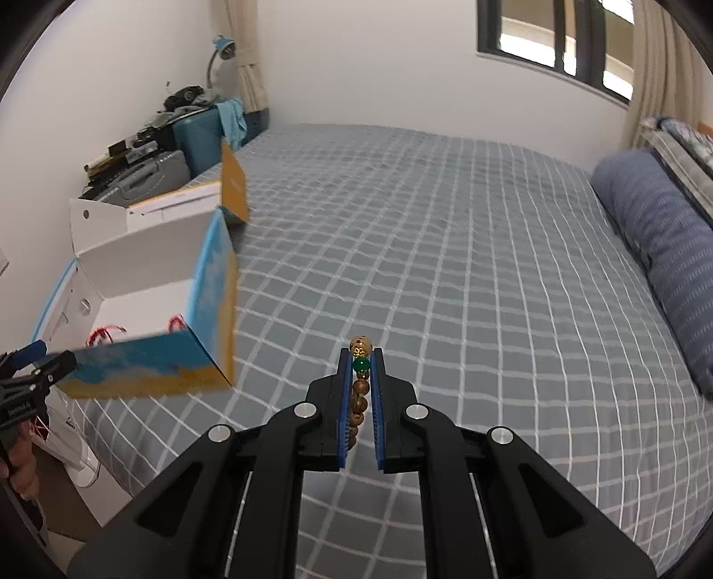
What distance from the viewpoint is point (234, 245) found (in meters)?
0.500

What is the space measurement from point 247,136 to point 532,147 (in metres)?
1.269

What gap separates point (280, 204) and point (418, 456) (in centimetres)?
66.6

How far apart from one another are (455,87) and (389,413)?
1.175 metres

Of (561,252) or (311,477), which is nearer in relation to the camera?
(311,477)

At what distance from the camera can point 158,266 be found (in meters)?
0.376

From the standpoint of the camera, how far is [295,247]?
19.09 inches

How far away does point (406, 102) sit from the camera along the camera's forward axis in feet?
3.051

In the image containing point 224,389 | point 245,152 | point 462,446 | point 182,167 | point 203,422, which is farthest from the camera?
point 245,152

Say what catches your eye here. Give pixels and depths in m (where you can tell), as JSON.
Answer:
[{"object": "brown bead bracelet", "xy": [360, 392]}, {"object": "grey checked bedspread", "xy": [445, 249], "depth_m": 0.489}, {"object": "box", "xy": [214, 303], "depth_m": 0.282}, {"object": "blue striped bolster", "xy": [659, 249]}]

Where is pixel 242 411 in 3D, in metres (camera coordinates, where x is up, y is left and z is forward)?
(-0.134, 0.134, 0.260)

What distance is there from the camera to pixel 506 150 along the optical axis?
845mm

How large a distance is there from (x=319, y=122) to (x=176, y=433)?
4.220ft

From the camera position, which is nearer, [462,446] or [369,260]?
[462,446]

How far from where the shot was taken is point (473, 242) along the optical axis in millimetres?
508

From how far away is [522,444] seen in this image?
59mm

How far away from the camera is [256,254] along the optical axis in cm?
47.1

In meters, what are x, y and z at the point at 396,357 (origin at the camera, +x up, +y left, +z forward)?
(-0.079, -0.038, 0.311)
